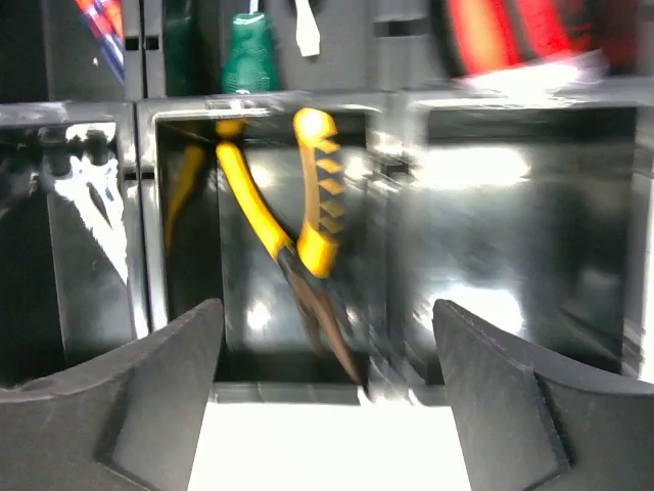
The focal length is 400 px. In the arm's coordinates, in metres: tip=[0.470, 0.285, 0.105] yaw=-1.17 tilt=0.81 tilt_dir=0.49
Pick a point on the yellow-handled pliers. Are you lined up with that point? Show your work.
Yellow-handled pliers: pixel (306, 225)
Going straight down, the gripper lands at: (345, 278)
Offset right in the picture ≈ -0.015 m
Offset up in the picture ≈ 0.033 m
Picture right, in the arm's axes = (cos(yaw), sin(yaw)) = (cos(-1.17), sin(-1.17)) = (0.390, -0.921)
Picture up, in the arm's axes = (-sin(yaw), cos(yaw)) = (0.921, 0.390)
Move = offset right × picture right + offset up × picture up = -0.015 × (0.390, -0.921) + 0.033 × (0.921, 0.390) = (0.025, 0.027) m
Goal = tip + move = (0.470, 0.285) + (0.025, 0.027) = (0.495, 0.312) m
Length of the move = √(0.025² + 0.027²) = 0.037 m
Lined up (within 0.02 m)? 0.037 ≥ 0.02, so no
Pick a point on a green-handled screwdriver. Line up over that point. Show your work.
Green-handled screwdriver: pixel (251, 61)
Going straight down, the gripper lands at: (345, 278)
Offset right in the picture ≈ -0.051 m
Offset up in the picture ≈ 0.127 m
Picture right, in the arm's axes = (cos(yaw), sin(yaw)) = (cos(-1.17), sin(-1.17)) = (0.390, -0.921)
Picture up, in the arm's axes = (-sin(yaw), cos(yaw)) = (0.921, 0.390)
Move = offset right × picture right + offset up × picture up = -0.051 × (0.390, -0.921) + 0.127 × (0.921, 0.390) = (0.097, 0.097) m
Goal = tip + move = (0.470, 0.285) + (0.097, 0.097) = (0.567, 0.382) m
Length of the move = √(0.097² + 0.097²) = 0.137 m
Lined up before moving (within 0.02 m)? 0.137 ≥ 0.02, so no
